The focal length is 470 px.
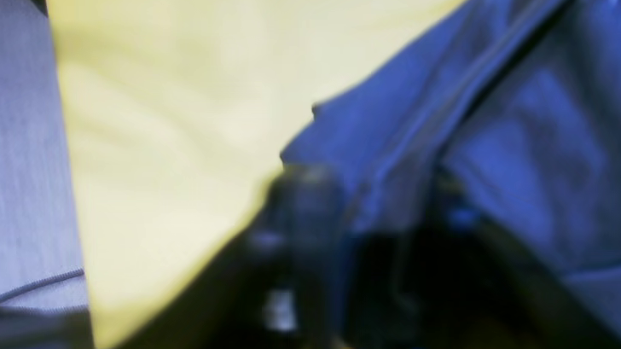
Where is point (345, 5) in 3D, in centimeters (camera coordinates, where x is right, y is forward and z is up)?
(1.5, 19.4, 6.7)

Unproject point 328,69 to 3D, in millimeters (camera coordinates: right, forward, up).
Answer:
(8, 192, 41)

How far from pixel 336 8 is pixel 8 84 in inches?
52.50

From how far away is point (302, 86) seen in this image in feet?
0.635

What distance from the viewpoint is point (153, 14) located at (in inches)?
8.49

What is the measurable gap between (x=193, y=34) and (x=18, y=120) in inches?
49.12

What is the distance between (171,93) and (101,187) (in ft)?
0.163

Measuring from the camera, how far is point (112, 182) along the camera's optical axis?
209mm

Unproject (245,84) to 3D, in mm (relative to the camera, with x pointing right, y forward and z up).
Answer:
(-25, 200, 36)

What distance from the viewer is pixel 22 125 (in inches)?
49.64

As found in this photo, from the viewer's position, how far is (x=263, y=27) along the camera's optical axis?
202mm

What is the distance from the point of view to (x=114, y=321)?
198 millimetres

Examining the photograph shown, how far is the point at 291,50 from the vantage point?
0.197m

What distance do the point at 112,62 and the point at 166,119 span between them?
0.037 m

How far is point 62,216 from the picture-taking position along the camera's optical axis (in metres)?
1.199

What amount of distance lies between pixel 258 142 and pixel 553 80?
0.112 meters

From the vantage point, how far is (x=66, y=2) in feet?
0.748
